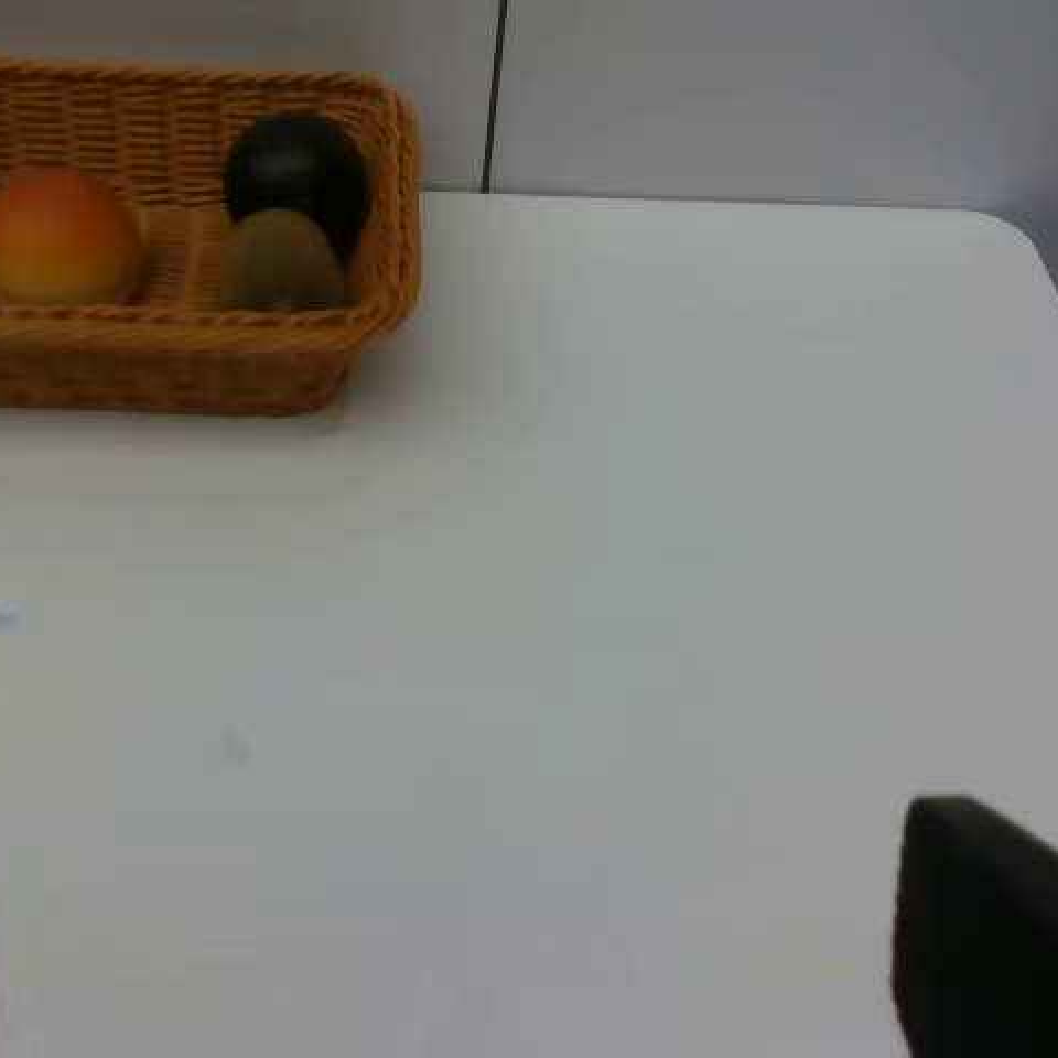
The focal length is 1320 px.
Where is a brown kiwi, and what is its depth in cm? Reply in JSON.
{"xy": [281, 265], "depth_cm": 47.8}
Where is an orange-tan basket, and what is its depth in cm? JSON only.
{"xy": [155, 131], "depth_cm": 56.0}
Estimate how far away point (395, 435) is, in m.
0.51
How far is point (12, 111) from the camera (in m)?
0.56
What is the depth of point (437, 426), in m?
0.51
